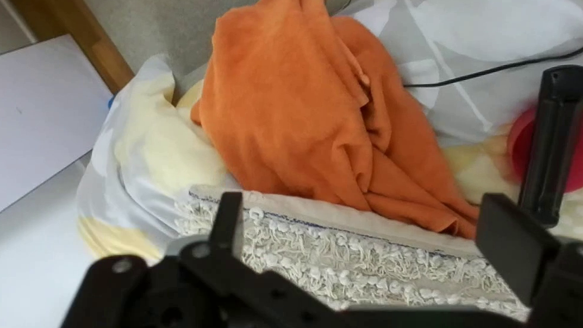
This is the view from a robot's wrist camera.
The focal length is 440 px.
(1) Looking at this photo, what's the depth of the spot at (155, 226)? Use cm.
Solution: 70.5 centimeters
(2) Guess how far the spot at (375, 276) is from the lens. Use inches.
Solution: 22.1 inches
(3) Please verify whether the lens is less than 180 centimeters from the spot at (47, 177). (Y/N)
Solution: Y
